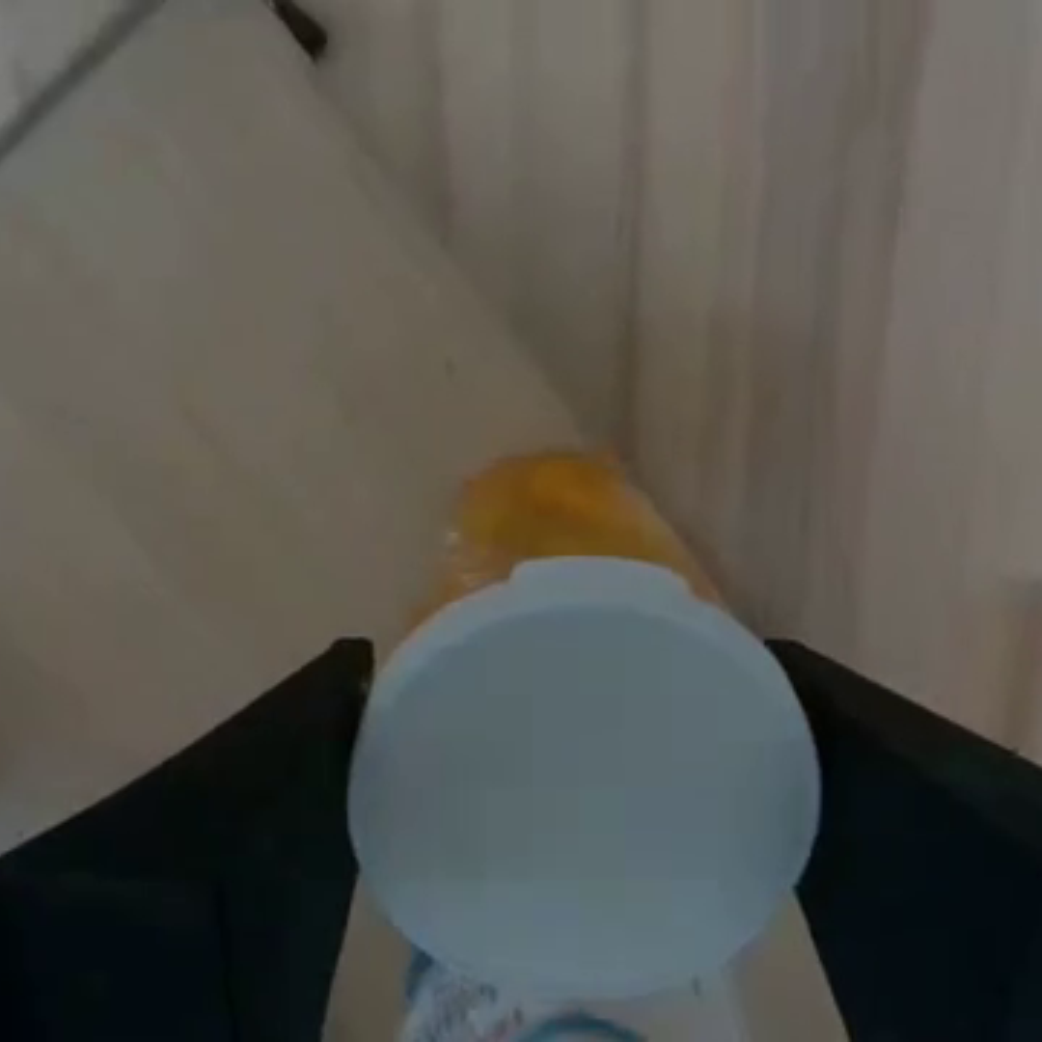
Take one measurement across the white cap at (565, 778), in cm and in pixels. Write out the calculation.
Actual size: about 4.2 cm
Opposite edges: (351, 778), (817, 778)
Apparent size = 817 - 351 = 466 px
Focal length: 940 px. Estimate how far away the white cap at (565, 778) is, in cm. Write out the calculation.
Depth = focal length * actual size / apparent size = 940 * 4.2 / 466 = 8.5 cm
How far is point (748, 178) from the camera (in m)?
0.174
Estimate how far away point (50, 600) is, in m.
0.157
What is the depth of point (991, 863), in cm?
6.4
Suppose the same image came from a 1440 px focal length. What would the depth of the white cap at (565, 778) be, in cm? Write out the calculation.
Depth = focal length * actual size / apparent size = 1440 * 4.2 / 466 = 13.0 cm
